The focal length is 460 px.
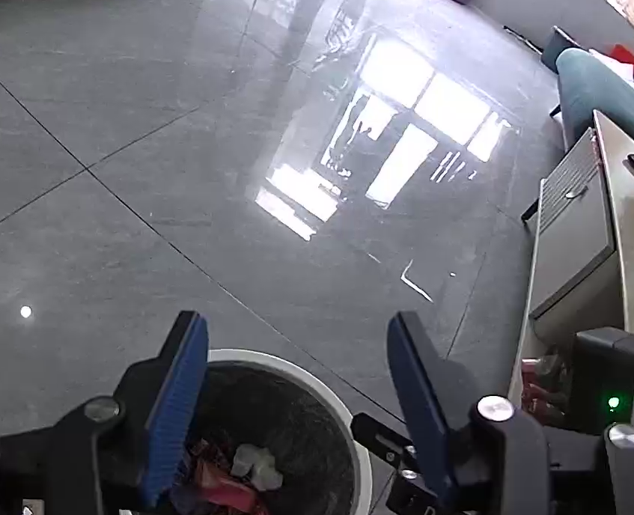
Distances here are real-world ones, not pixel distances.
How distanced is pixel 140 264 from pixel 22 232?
0.754ft

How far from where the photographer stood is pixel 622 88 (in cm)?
165.2

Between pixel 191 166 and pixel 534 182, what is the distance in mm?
1265

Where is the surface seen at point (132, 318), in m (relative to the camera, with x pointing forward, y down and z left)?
(0.713, 0.106, 0.301)

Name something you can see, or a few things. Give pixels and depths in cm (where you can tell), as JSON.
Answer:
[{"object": "white crumpled tissue", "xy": [257, 465], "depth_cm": 53.3}, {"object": "round white-rimmed trash bin", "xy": [350, 427]}]

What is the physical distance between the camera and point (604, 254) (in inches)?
28.12

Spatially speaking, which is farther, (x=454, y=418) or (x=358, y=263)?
(x=358, y=263)

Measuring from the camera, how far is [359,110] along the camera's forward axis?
138.4 centimetres

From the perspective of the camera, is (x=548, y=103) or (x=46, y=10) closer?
(x=46, y=10)

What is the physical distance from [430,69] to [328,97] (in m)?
0.75

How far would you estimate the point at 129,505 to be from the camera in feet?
0.24

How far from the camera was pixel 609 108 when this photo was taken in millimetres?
1359

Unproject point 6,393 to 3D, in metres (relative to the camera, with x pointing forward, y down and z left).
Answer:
(0.546, 0.216, 0.451)

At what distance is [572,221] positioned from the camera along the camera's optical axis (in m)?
0.92

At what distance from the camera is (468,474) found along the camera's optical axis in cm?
7.7

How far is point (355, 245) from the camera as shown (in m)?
1.02

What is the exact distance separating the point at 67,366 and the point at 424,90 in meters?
1.57

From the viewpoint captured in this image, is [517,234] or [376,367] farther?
[517,234]
